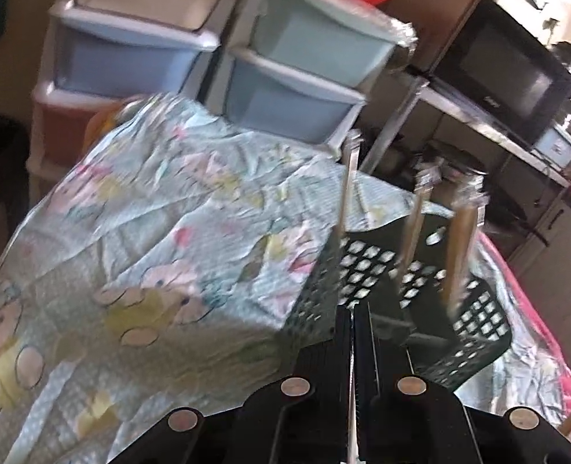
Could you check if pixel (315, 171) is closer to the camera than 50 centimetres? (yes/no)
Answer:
No.
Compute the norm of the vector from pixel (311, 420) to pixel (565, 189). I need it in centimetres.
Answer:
Measured in 3D, the distance from pixel (311, 420) to pixel (565, 189) is 175.4 centimetres.
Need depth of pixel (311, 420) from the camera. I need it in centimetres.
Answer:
In camera coordinates, pixel (311, 420) has a depth of 7.0 centimetres.
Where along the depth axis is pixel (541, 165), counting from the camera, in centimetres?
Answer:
From the lens, pixel (541, 165) is about 107.0 centimetres away.
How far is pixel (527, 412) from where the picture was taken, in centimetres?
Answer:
Measured from the camera, pixel (527, 412) is 5.7 centimetres away.
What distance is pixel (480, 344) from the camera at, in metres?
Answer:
Pixel (480, 344) lies at roughly 0.252 metres from the camera.
